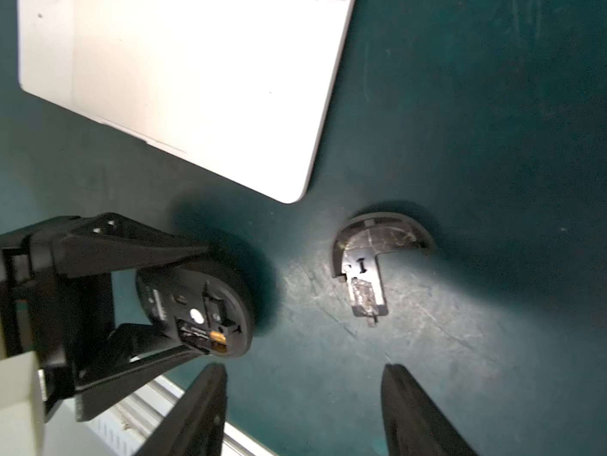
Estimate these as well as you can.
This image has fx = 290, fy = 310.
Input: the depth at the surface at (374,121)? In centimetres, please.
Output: 14.5 centimetres
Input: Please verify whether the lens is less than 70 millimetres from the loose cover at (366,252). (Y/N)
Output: N
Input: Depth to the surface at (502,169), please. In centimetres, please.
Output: 12.7 centimetres
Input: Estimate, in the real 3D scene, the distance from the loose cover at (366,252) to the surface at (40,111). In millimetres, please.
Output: 334 millimetres
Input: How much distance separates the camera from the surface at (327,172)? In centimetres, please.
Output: 15.9 centimetres
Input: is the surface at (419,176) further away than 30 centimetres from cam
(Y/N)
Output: N
